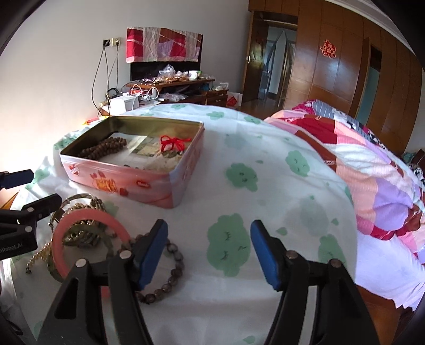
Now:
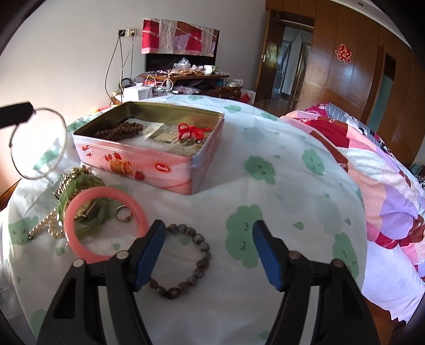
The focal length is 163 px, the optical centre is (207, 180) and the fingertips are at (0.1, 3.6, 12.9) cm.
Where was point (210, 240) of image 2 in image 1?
[191, 251]
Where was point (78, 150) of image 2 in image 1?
[66, 168]
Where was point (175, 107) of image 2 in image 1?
[156, 119]
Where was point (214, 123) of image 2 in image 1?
[194, 133]
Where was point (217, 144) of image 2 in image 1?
[197, 155]
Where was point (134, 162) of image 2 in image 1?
[117, 180]
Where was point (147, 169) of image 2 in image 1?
[129, 186]
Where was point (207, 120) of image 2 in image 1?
[188, 130]
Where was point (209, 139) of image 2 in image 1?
[187, 151]
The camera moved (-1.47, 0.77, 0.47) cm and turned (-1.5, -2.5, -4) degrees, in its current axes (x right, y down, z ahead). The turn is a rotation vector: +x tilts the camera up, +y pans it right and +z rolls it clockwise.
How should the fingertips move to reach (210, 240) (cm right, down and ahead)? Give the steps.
Same point in image 1: (191, 251)
Lens distortion: too large to triangulate
Depth: about 13.3 cm
Right of the camera: about 0.2 cm
Down from the camera: about 5.1 cm
Offset = (right, down, depth) - fingertips = (0.2, 5.1, 13.3) - (0.1, 3.6, 12.9) = (0.1, 1.5, 0.4) cm
Between the fingers? maybe
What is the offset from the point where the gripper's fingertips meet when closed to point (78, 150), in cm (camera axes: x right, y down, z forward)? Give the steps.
Same point in image 1: (66, 168)
Lens distortion: too large to triangulate
Depth: about 17.7 cm
Right of the camera: about -18.6 cm
Down from the camera: about -4.4 cm
Offset = (right, down, depth) - fingertips = (-18.6, -4.4, 17.7) - (0.1, 3.6, 12.9) = (-18.7, -8.0, 4.8) cm
Between the fingers? no
